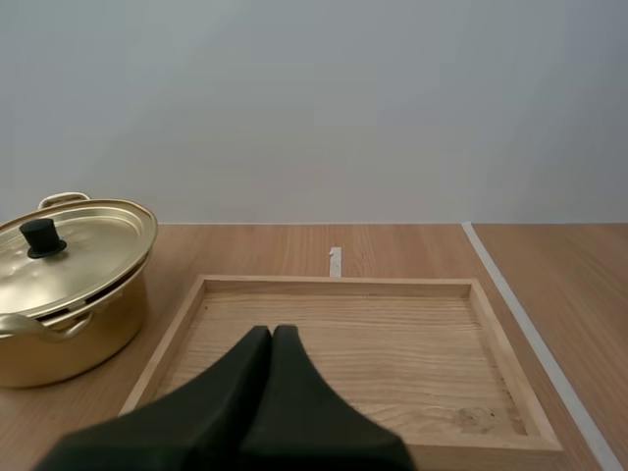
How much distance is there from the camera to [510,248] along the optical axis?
1.395ft

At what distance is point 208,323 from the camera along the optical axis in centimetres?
32.7

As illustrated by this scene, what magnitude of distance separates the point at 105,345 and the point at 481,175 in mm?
421

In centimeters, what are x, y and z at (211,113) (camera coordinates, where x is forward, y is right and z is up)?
(43.1, -12.0, 14.2)

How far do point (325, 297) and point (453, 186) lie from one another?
223 millimetres

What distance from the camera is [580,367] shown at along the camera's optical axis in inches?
11.09

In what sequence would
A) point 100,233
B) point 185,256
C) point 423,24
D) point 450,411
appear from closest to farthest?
point 450,411, point 100,233, point 423,24, point 185,256

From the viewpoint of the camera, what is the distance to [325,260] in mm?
420

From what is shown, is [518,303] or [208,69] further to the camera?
[208,69]

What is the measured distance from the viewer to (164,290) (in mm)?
383

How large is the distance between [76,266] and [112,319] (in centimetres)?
5.0

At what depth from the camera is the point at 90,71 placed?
16.35 inches

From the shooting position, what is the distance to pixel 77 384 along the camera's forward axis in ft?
0.94

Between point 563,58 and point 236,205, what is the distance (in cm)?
39.4

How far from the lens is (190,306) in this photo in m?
0.33

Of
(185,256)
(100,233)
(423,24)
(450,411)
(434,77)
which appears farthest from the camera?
(185,256)

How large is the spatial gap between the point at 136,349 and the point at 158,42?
309mm

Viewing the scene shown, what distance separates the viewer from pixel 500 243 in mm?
436

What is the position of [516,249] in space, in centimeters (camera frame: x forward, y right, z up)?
(42.5, 22.3, -1.3)

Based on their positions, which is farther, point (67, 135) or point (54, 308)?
point (67, 135)

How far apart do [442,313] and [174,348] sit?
0.22 metres

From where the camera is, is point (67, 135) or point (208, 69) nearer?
point (208, 69)

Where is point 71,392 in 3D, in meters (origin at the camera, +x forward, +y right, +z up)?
(0.281, -0.183, -0.114)
